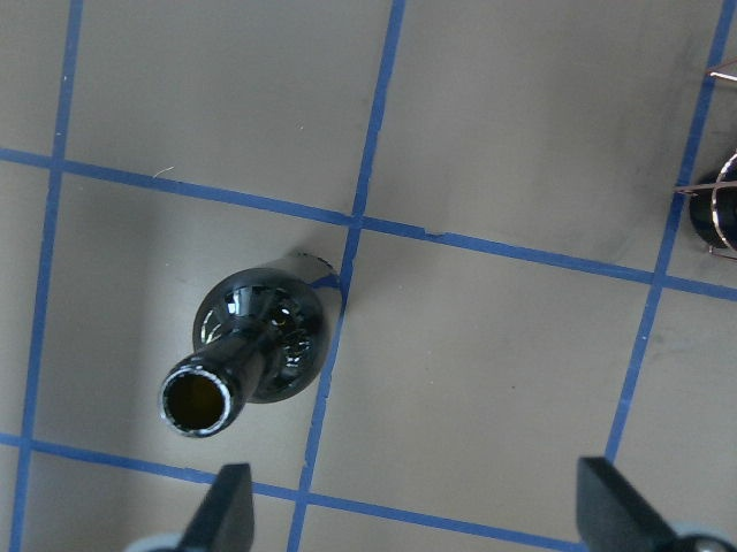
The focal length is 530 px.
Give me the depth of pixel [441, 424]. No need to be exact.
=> 44cm
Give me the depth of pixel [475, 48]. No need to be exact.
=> 40cm
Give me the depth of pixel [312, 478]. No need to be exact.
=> 45cm
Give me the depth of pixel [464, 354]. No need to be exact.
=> 43cm
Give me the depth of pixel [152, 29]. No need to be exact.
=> 40cm
